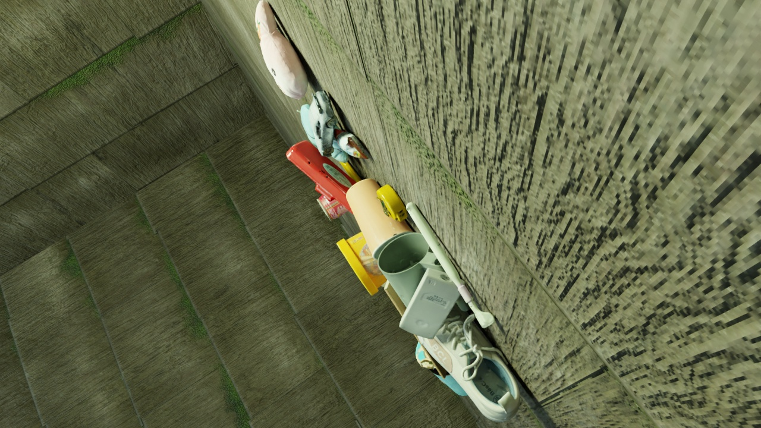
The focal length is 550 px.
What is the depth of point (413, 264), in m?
0.76
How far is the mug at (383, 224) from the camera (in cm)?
90.3
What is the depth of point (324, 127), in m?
0.84
